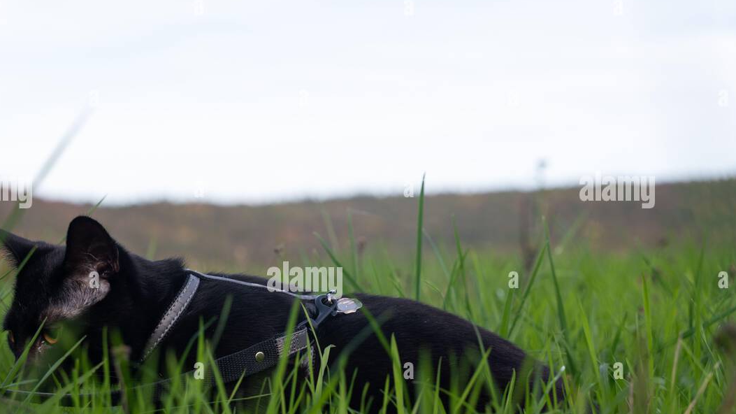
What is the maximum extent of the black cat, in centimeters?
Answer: My estimate is 43.5 centimetres.
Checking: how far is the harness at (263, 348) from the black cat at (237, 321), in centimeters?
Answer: It comes to 4.9 centimetres.
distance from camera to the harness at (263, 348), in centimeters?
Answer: The camera is 58.9 centimetres from the harness at (263, 348).
